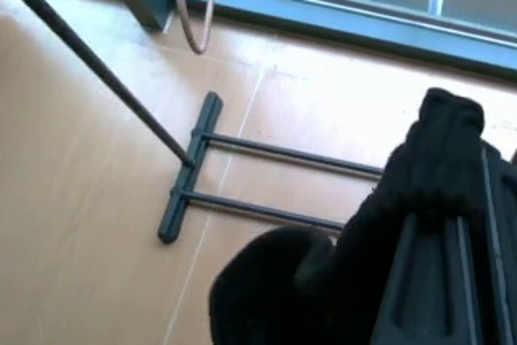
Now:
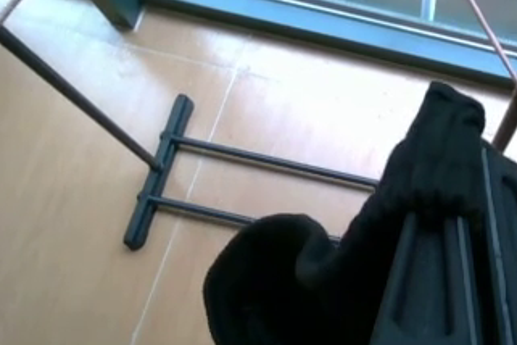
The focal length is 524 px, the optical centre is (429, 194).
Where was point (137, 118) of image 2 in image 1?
[169, 116]
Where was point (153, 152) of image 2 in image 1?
[185, 148]
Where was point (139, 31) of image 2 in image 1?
[168, 32]
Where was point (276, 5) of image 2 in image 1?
[299, 5]
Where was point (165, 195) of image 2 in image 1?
[196, 190]
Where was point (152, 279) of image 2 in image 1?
[185, 272]
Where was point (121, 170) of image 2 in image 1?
[153, 166]
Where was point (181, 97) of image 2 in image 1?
[210, 95]
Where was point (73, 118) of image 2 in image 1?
[106, 117]
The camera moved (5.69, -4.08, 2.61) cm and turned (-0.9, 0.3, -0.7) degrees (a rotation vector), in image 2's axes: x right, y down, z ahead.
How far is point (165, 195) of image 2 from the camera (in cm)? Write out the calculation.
Same point in image 1: (196, 190)
Lens distortion: small
With the camera's turn undone = (196, 190) rotated by (0.9, -0.3, 0.7) degrees = (193, 179)
Disparity in x = 193 - 165 = 28 px
Pixels from centre = 193 - 429 = -236 px
Depth = (focal length * move right - pixels from centre * move ahead) / disparity = (524 * 5.69 - (-236) * 2.61) / 28 = (2981.56 - (-615.96)) / 28 = 3597.52 / 28 = 128.5 cm
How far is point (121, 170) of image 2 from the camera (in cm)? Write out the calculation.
Same point in image 1: (153, 166)
Lens distortion: small
With the camera's turn undone = (153, 166) rotated by (0.9, -0.3, 0.7) degrees = (150, 154)
Disparity in x = 150 - 121 = 29 px
Pixels from centre = 150 - 429 = -279 px
Depth = (focal length * move right - pixels from centre * move ahead) / disparity = (524 * 5.69 - (-279) * 2.61) / 29 = (2981.56 - (-728.19)) / 29 = 3709.75 / 29 = 127.9 cm
